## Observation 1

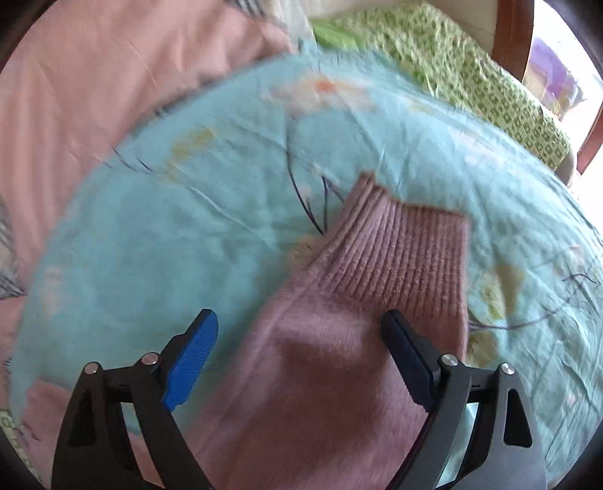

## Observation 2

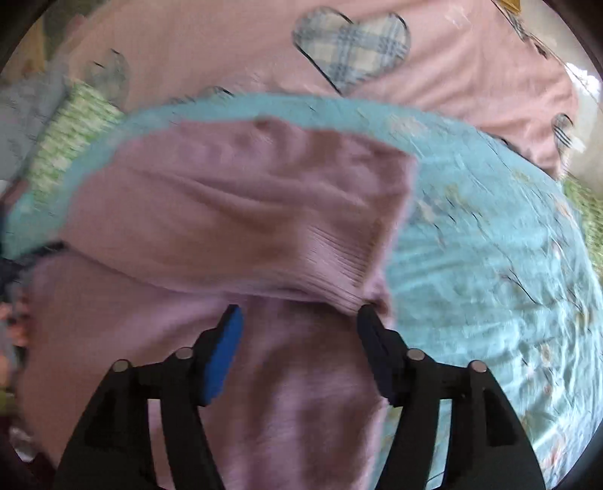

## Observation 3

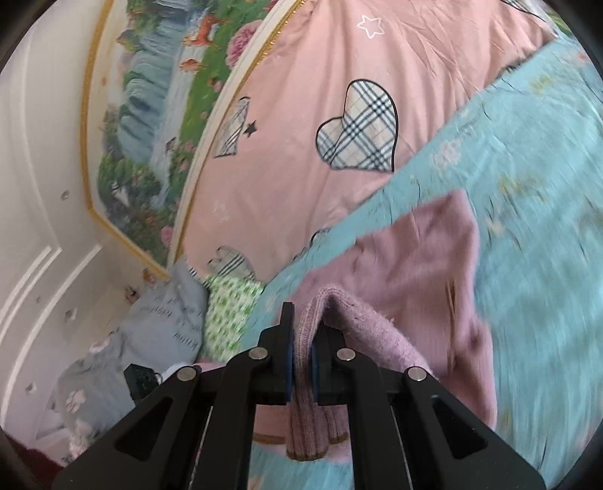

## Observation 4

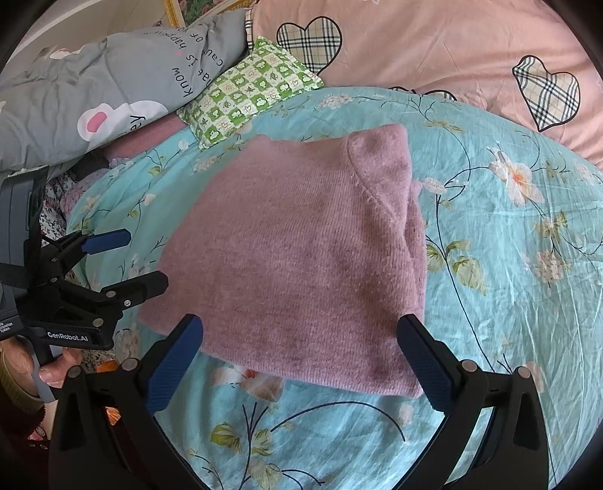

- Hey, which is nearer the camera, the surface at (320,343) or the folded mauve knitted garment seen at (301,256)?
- The surface at (320,343).
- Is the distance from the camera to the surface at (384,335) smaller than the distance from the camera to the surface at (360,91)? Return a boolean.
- True
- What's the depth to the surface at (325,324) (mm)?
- 128 mm.
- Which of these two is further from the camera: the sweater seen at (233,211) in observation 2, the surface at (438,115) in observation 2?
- The surface at (438,115) in observation 2.
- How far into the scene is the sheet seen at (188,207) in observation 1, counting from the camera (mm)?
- 160 mm.
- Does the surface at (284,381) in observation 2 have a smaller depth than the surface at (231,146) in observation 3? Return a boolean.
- True
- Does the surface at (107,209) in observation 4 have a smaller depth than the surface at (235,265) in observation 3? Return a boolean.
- True
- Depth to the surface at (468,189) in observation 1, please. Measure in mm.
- 156 mm.
